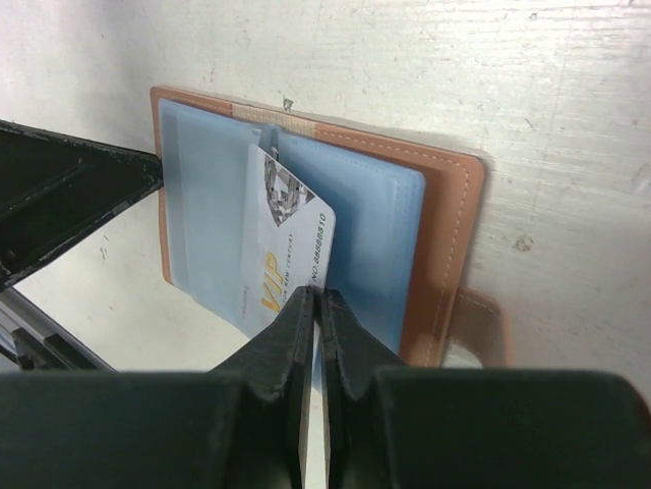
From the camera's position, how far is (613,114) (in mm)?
104

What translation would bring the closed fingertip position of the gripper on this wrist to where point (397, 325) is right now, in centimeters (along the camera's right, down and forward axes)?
(2.7, 0.9, 0.1)

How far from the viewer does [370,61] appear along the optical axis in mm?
137

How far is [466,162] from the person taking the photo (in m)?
0.128

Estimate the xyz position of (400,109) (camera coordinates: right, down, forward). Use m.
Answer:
(0.023, -0.042, 0.136)

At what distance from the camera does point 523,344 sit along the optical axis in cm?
13.5

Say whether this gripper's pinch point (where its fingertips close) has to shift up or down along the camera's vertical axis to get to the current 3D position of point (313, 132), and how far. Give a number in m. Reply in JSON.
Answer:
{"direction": "up", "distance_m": 0.057}

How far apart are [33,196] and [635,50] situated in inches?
8.00

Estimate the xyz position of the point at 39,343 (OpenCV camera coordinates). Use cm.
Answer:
(-28.6, 9.9, 43.7)

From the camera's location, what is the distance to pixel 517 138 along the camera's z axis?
0.118 m

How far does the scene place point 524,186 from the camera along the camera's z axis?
121 mm

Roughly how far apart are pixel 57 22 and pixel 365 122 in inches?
8.20

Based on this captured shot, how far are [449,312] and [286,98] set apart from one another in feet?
0.312

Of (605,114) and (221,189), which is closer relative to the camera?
(605,114)

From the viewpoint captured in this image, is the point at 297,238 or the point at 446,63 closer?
the point at 446,63

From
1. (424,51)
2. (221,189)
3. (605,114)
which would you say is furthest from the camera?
(221,189)

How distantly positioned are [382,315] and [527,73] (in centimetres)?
8.5

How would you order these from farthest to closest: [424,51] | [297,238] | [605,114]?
[297,238] → [424,51] → [605,114]

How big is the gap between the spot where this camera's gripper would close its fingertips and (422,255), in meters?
0.038

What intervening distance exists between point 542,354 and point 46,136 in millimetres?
199

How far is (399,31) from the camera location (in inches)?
5.07

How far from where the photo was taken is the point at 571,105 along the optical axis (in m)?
0.108

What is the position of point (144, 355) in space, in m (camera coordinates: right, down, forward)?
(-0.126, 0.077, 0.308)

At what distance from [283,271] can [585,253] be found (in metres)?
0.096

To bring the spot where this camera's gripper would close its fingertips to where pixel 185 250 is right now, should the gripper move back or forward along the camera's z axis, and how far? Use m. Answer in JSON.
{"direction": "forward", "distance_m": 0.070}

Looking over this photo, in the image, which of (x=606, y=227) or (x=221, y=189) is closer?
(x=606, y=227)

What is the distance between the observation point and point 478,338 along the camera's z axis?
0.143 m
